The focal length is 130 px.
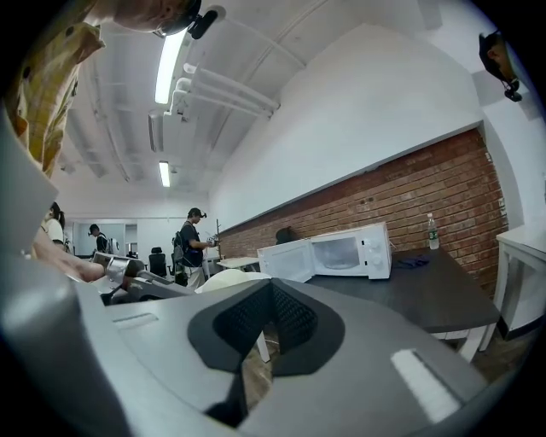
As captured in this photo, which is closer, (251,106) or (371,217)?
(371,217)

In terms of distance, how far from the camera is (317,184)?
117.5cm

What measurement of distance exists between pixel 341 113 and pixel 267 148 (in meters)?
1.104

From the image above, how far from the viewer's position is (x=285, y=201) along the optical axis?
1519 millimetres

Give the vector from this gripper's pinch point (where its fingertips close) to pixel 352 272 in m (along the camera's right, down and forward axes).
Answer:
(0.426, 0.251, 0.486)

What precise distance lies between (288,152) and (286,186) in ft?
1.364

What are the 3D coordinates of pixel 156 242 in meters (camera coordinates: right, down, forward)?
(-3.650, 0.850, 3.158)

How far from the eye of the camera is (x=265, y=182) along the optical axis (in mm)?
1805

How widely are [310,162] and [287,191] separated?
423 mm

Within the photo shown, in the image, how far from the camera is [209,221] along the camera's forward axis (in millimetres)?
4203

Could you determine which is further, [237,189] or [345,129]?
[237,189]

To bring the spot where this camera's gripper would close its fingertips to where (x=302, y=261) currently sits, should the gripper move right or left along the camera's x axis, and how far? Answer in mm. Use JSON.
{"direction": "right", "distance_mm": 179}

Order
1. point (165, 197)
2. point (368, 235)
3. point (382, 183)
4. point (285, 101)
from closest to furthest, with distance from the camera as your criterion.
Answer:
point (368, 235)
point (382, 183)
point (285, 101)
point (165, 197)

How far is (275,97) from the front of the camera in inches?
62.80

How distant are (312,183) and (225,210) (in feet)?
7.990

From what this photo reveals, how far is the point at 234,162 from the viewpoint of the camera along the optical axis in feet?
8.761

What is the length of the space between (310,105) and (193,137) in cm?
187.9

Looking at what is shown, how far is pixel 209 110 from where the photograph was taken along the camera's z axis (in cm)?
170.1

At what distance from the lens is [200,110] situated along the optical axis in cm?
153.6

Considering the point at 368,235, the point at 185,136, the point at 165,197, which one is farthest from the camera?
the point at 165,197

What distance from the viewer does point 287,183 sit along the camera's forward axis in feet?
4.870

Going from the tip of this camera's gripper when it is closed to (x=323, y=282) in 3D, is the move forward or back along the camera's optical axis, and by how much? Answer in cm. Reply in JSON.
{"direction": "forward", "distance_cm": 53.7}

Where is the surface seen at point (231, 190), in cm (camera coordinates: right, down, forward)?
(-93.4, -54.8, 274.7)

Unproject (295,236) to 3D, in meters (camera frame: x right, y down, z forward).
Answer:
(0.265, 0.260, 1.550)

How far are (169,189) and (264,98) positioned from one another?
13.863ft

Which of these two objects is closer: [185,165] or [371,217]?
[371,217]

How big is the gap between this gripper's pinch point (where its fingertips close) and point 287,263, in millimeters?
606
